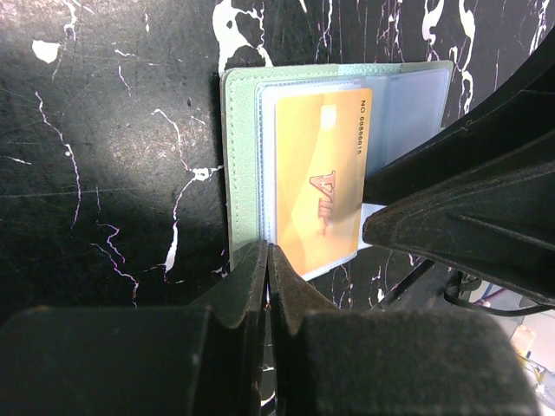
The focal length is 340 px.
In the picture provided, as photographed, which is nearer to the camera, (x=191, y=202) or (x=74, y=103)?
(x=74, y=103)

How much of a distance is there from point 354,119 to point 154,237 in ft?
0.33

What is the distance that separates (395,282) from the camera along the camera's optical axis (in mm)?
260

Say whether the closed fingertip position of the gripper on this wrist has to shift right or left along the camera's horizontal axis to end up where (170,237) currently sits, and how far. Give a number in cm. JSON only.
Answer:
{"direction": "left", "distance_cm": 3.5}

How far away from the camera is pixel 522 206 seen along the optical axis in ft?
0.42

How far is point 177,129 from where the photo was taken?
0.12m

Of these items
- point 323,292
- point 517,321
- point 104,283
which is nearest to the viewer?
point 104,283

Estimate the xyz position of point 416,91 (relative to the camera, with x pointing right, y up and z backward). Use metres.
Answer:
(0.079, 0.065, -0.182)

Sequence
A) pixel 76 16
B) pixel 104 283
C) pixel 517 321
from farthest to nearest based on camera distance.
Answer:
pixel 517 321
pixel 104 283
pixel 76 16

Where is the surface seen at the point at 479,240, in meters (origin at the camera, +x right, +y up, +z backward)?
(0.087, -0.012, -0.140)

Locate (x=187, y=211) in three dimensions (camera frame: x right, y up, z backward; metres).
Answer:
(-0.031, 0.000, -0.127)

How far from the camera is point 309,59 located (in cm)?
14.1

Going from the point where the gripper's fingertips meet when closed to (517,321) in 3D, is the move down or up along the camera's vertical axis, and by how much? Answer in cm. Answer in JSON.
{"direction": "down", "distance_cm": 21.1}

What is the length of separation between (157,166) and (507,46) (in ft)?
0.94

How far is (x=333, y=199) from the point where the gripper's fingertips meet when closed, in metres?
0.04

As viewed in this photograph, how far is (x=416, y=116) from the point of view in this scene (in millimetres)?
188

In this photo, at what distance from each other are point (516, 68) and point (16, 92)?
13.67 inches

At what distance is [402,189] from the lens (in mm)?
174

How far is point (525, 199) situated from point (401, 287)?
16.8 cm

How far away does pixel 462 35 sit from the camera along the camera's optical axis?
0.21 m

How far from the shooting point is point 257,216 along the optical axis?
14.3 cm

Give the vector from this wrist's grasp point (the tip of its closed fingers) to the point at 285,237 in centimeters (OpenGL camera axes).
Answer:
(0.8, 0.6, -0.4)

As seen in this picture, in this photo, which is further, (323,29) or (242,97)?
(323,29)

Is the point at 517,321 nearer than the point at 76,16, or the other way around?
the point at 76,16

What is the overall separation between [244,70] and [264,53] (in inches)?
0.59

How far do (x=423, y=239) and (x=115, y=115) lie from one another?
5.03 inches

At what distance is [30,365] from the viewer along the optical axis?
30 millimetres
